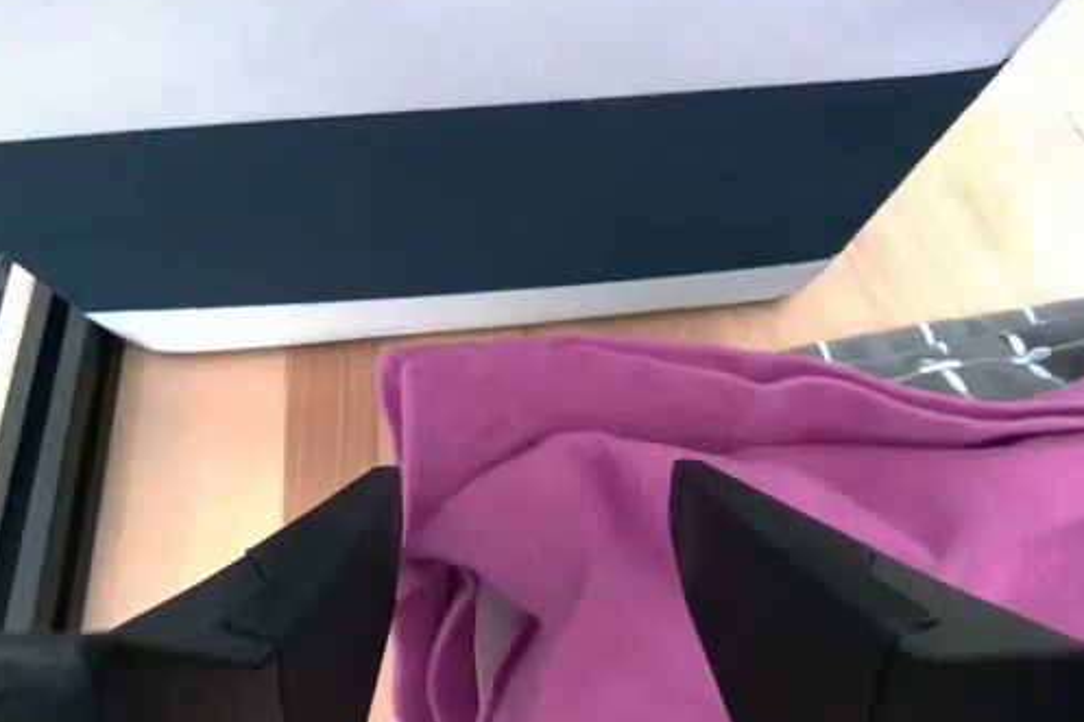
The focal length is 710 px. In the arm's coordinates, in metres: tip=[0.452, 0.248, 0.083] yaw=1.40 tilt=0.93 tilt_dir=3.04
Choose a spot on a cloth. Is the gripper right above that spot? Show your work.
Cloth: pixel (618, 544)
Where the gripper would land: (550, 594)
Offset right in the picture ≈ 0.016 m
Offset up in the picture ≈ 0.011 m
Picture right, in the arm's axes = (cos(yaw), sin(yaw)) = (cos(1.40), sin(1.40)) = (0.170, 0.985)
Picture up, in the arm's axes = (-sin(yaw), cos(yaw)) = (-0.985, 0.170)
Move = offset right · picture right + offset up · picture up = 0.016 · (0.170, 0.985) + 0.011 · (-0.985, 0.170) = (-0.008, 0.018) m
Goal = tip + move = (0.452, 0.248) + (-0.008, 0.018) = (0.444, 0.266) m
Length of the move = √((-0.008)² + 0.018²) = 0.01970 m
Lined up (within 0.02 m)? 0.01970 < 0.02, so yes
